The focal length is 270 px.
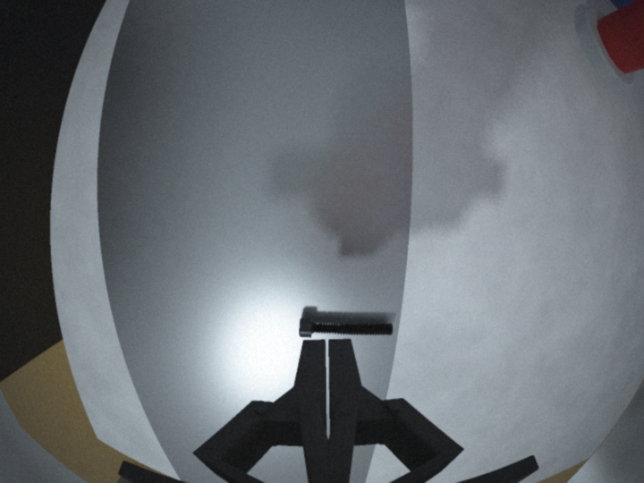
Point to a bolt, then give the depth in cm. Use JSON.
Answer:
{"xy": [343, 328], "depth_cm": 15.7}

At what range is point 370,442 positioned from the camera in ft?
0.25

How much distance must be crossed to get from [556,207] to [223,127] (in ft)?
0.79

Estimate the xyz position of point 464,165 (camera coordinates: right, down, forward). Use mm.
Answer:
(88, -47, 147)

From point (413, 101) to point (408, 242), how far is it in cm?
8.6

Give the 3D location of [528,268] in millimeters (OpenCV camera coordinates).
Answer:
(151, 20, 158)

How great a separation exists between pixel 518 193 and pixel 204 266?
0.701 ft

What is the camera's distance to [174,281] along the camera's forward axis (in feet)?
0.53

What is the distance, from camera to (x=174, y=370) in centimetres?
17.6

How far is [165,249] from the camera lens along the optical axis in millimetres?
159

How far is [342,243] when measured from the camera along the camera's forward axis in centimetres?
15.6

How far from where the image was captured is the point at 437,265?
159mm

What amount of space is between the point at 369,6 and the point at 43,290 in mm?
628

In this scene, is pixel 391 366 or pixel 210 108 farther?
pixel 391 366

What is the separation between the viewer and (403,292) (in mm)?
162

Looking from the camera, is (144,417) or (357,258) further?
(144,417)

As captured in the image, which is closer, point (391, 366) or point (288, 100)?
point (288, 100)

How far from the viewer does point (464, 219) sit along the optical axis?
0.15 m
